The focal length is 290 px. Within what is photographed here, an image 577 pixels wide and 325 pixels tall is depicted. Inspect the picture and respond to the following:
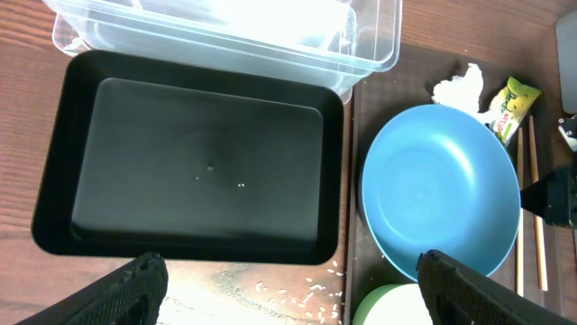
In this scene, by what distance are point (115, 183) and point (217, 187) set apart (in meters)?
0.100

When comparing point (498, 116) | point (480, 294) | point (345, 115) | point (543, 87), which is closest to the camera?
point (480, 294)

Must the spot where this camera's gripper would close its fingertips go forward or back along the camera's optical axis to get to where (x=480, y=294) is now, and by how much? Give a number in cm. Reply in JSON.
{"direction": "back", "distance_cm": 2.9}

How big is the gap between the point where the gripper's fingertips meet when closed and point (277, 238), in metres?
0.228

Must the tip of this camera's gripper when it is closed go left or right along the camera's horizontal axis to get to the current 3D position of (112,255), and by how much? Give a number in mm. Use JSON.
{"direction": "left", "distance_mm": 151}

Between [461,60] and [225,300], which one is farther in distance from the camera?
[461,60]

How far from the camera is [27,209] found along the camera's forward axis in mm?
274

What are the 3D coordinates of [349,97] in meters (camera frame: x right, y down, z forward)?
(0.071, -0.079, 0.357)

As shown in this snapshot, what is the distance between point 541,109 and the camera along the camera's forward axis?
42.8cm

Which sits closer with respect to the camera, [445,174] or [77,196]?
[77,196]

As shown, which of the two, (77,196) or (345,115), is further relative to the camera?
(345,115)

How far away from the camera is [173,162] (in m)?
0.306

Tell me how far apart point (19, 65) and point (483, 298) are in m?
0.411

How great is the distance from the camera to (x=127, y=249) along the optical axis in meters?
0.282

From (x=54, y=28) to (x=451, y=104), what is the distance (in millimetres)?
462

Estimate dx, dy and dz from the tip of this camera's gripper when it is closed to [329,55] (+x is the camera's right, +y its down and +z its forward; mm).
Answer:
(35, -128, 161)

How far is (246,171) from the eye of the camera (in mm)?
322

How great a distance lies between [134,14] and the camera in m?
0.231

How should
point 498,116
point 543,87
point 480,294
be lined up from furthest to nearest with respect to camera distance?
point 543,87 > point 498,116 > point 480,294

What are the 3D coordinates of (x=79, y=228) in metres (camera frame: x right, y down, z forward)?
(-0.203, 0.063, 0.278)

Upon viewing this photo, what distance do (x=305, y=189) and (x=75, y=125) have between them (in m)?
0.238

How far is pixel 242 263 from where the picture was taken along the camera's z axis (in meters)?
0.282

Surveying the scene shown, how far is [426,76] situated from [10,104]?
47.7 centimetres

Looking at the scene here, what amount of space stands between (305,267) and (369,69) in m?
0.216

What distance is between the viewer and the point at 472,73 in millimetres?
358

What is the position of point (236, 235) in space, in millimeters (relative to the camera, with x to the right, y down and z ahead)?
(-57, 76, 309)

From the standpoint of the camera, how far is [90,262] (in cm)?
27.8
